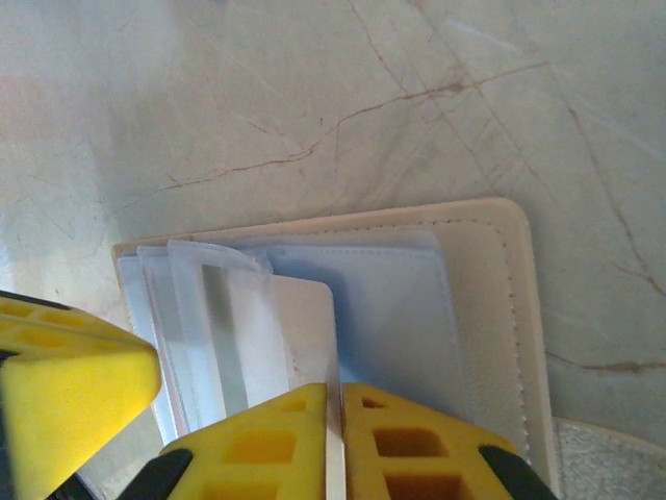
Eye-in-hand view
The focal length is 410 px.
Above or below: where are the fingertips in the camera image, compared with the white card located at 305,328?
below
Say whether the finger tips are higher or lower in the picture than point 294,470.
higher
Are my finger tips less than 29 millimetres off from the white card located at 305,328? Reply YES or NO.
YES
